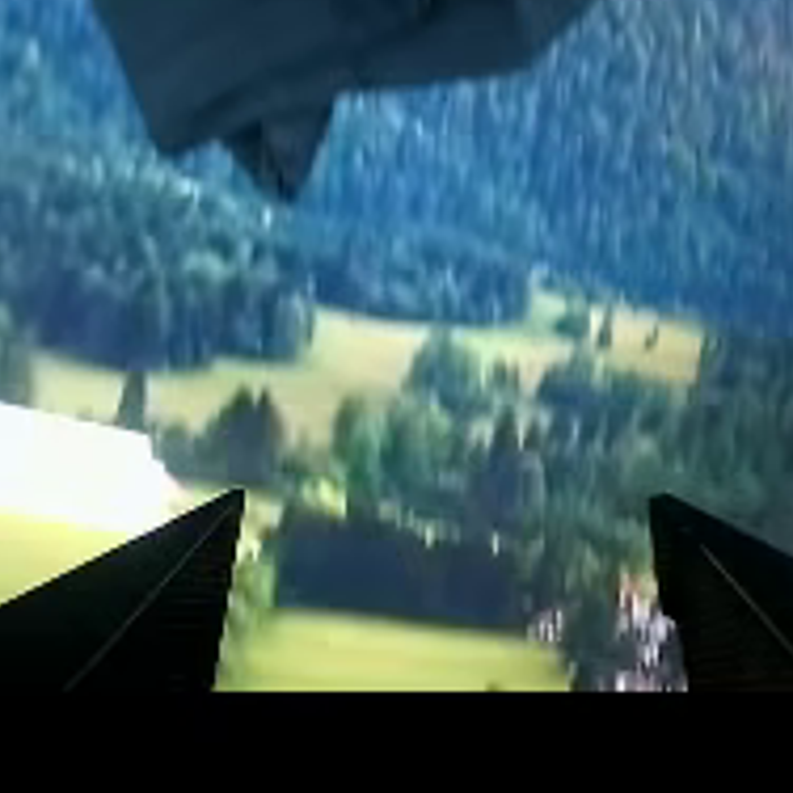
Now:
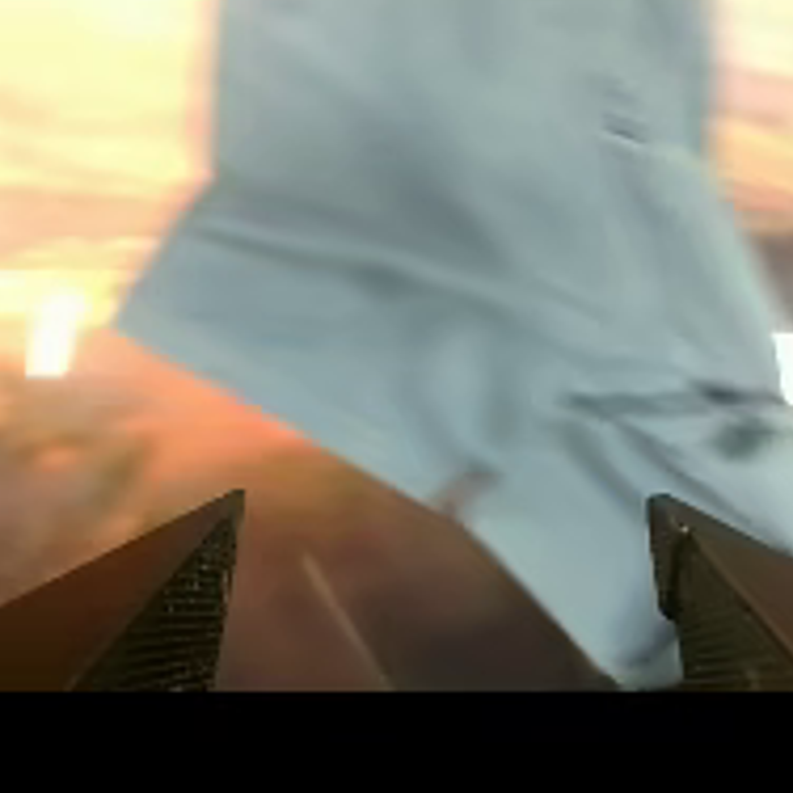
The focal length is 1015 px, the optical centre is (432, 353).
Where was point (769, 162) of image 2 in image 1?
out of view
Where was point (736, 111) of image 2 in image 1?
out of view
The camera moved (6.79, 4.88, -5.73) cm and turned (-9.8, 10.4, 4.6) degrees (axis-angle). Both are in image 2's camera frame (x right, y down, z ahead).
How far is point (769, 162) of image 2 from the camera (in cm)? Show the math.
Same point in image 1: out of view, so can't triangulate
Estimated depth ≈ 50.7 cm
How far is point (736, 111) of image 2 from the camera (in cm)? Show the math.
Same point in image 1: out of view, so can't triangulate
Estimated depth ≈ 49.4 cm
